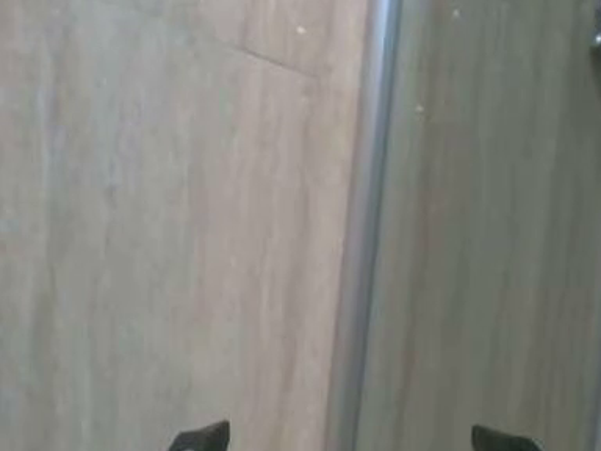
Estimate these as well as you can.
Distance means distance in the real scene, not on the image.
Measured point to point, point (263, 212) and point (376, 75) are 242 mm apart.
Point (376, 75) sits 799 mm from the camera.
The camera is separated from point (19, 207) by 572 mm.
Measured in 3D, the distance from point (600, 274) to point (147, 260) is 523 mm.
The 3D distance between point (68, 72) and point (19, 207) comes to 124 mm.
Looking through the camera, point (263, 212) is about 735 mm away.
